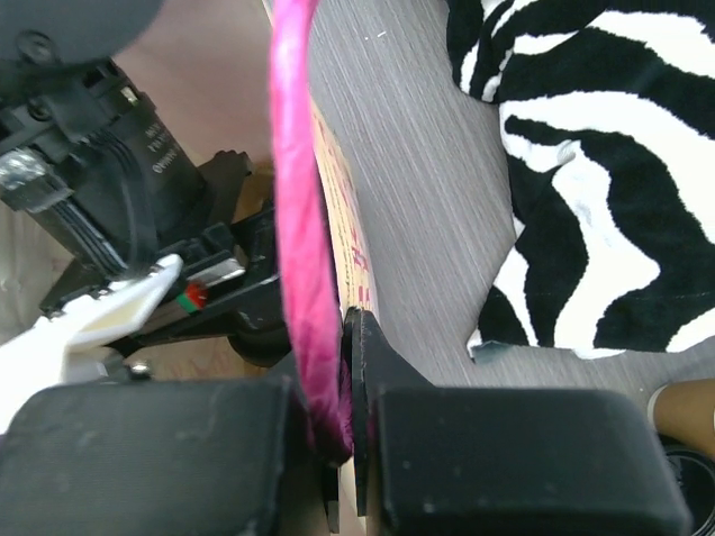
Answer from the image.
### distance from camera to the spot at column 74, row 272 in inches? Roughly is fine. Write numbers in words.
seven inches

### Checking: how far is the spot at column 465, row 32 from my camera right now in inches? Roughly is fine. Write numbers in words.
seventeen inches

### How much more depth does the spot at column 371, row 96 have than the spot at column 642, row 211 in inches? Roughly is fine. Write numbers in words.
five inches

